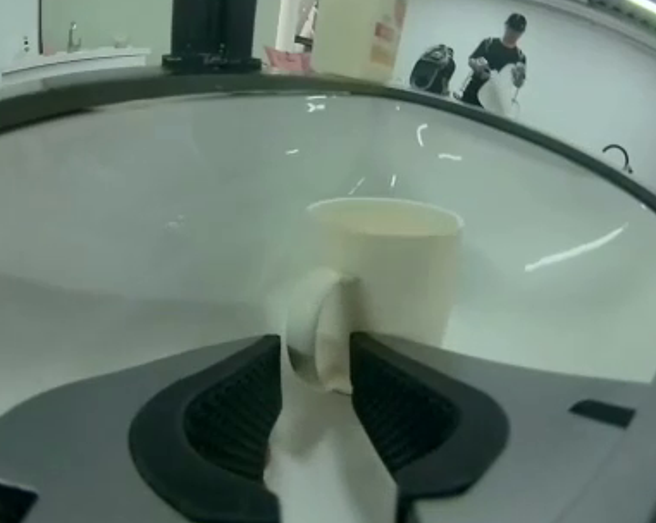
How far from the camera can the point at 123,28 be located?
1.224 meters

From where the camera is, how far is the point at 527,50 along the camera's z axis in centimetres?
248.6

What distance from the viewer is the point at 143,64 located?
122.2cm

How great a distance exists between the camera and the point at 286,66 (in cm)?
185.4

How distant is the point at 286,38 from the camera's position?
2414 mm

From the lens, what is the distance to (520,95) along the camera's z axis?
2895mm

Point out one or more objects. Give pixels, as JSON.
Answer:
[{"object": "cup", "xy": [388, 272]}]
